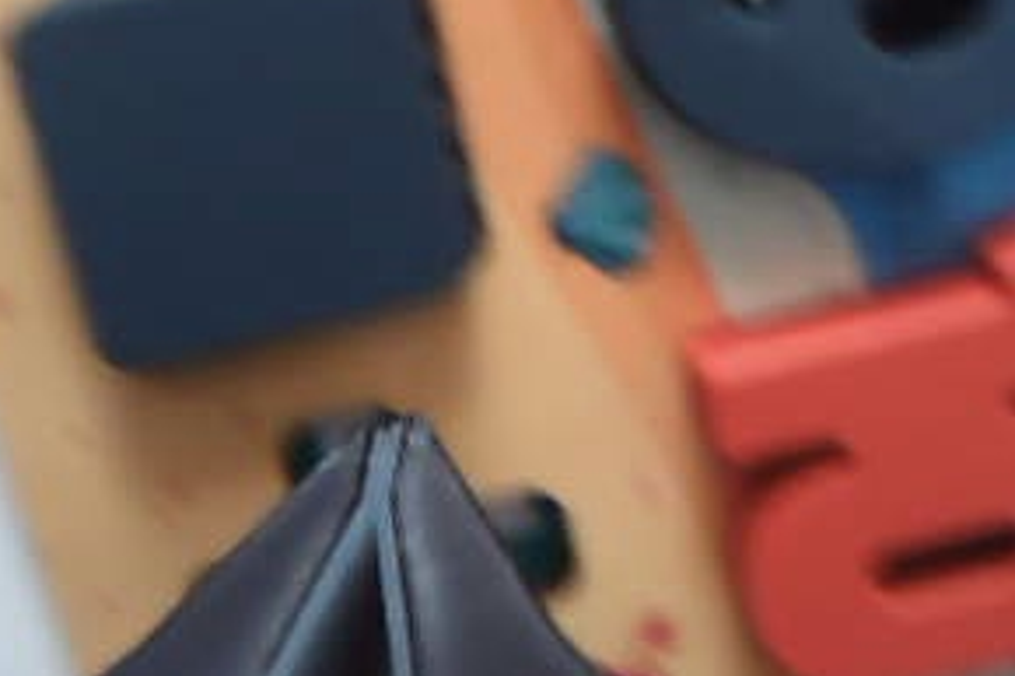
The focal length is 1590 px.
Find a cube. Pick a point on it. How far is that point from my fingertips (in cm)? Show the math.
Where the fingertips would meet: at (387, 470), depth ≈ 13.7 cm
Cube: at (246, 141), depth ≈ 13.0 cm
Ahead = object depth − fingertip depth = 13.0 − 13.7 = -0.7 cm
Right of the fingertips ≈ -1.1 cm
Down from the fingertips ≈ -2.8 cm
Total distance = √(ahead² + right² + down²) = √((-0.7)² + (-1.1)² + (-2.8)²) = 3.1 cm
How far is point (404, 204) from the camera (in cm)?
13.2
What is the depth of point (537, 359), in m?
0.144
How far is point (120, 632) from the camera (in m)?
0.148
